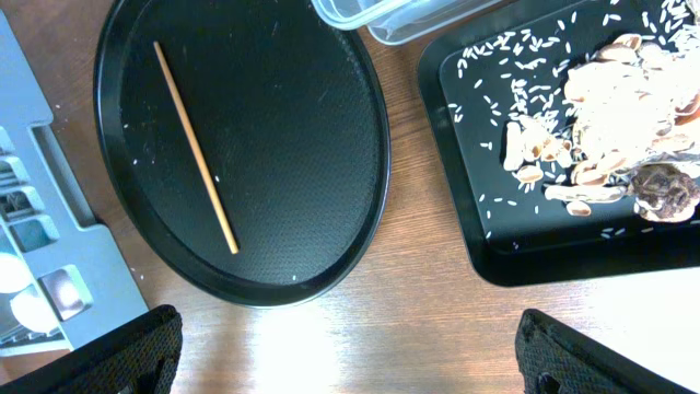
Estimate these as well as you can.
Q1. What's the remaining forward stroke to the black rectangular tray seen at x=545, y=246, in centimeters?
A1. 16.9cm or so.

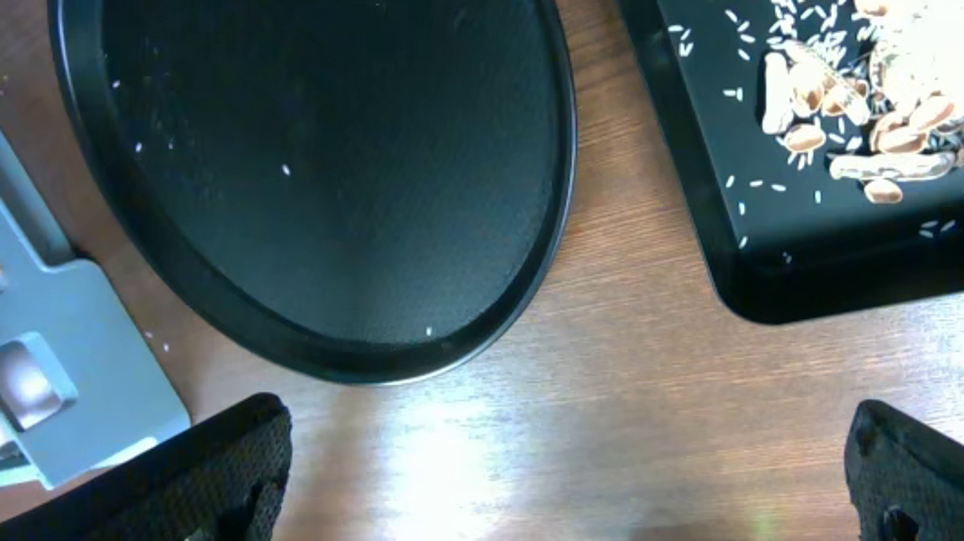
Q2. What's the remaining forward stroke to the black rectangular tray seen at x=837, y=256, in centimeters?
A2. 18.1cm or so.

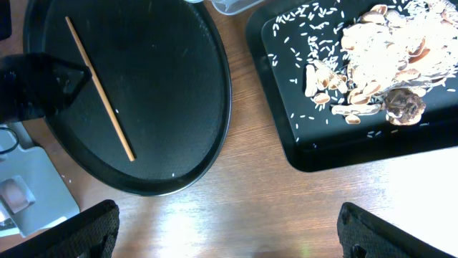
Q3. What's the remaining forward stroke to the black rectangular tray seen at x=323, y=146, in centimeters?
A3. 18.5cm or so.

